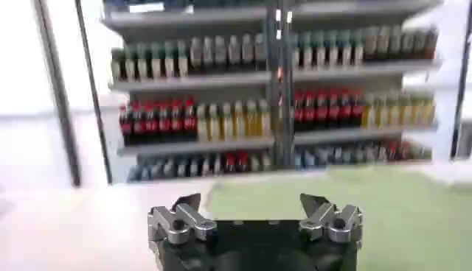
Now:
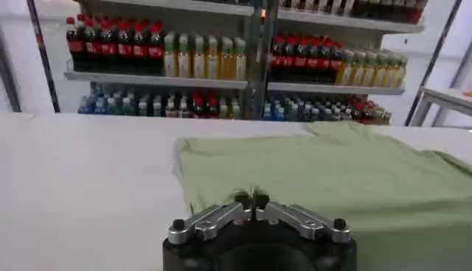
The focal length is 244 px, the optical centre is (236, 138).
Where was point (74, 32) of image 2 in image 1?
[125, 116]
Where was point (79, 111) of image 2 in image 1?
[128, 182]
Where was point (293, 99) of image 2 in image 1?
[322, 146]
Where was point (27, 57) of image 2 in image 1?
[88, 141]
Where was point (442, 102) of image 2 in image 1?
out of view
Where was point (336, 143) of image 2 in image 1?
[361, 184]
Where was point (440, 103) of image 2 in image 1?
out of view
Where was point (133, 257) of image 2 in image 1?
out of view
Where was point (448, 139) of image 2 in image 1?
out of view
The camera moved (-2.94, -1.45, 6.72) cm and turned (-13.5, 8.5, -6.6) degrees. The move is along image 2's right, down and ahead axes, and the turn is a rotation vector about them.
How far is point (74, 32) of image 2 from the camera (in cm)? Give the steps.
In image 1: (125, 116)
Lens distortion: small
Without the rotation = (125, 116) rotated by (13.5, -8.5, 6.6) degrees = (77, 34)
Shift in x = 77 - 74 = 3 px, too small to triangulate
Estimated depth ~ 109.2 cm
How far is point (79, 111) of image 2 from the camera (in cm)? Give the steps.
In image 1: (128, 182)
Lens distortion: small
Without the rotation = (128, 182) rotated by (13.5, -8.5, 6.6) degrees = (81, 109)
Shift in x = 81 - 79 = 2 px, too small to triangulate
Estimated depth ~ 121.4 cm
